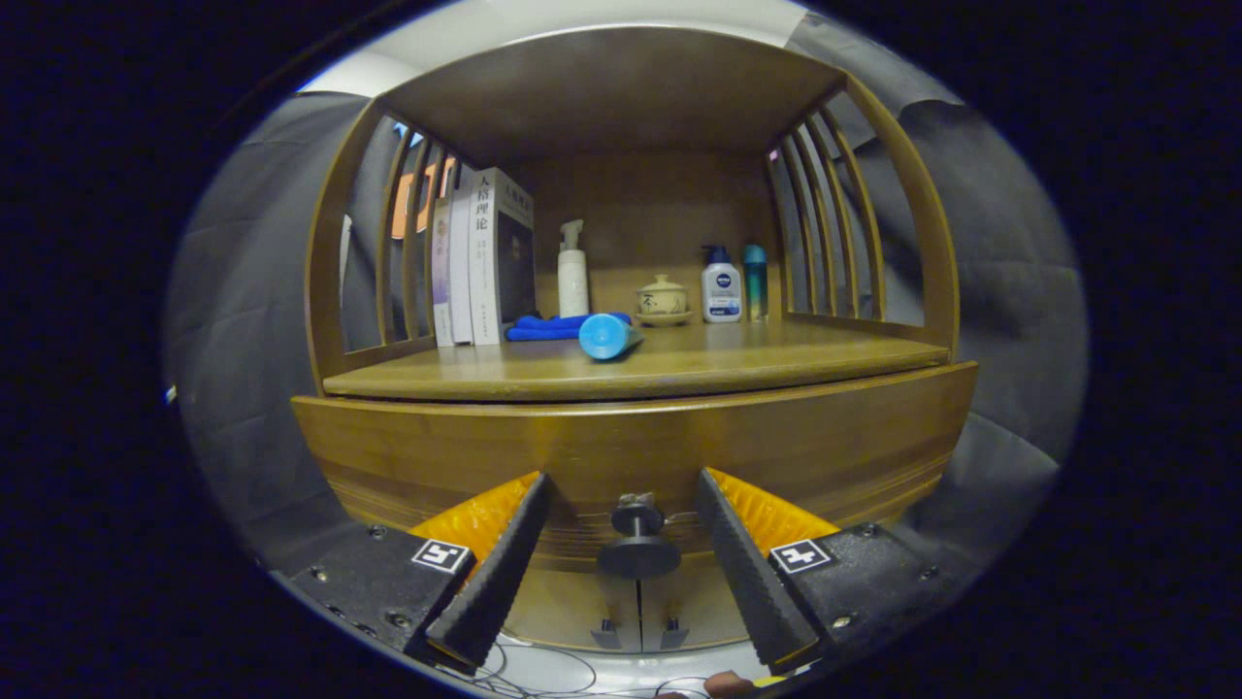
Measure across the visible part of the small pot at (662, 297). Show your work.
Real span ≈ 7.1 cm
Edge pixels: (637, 295), (686, 293)
Apparent span = √((686 − 637)² + (295 − 293)²) = 49 px
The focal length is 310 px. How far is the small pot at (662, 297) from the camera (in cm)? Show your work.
Distance = focal length × real span ÷ apparent span = 310 × 7.1 ÷ 49 = 44.9 cm
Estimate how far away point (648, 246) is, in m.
0.487
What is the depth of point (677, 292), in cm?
44.4
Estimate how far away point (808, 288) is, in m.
0.386
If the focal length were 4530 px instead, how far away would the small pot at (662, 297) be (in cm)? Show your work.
Distance = focal length × real span ÷ apparent span = 4530 × 7.1 ÷ 49 = 656.4 cm
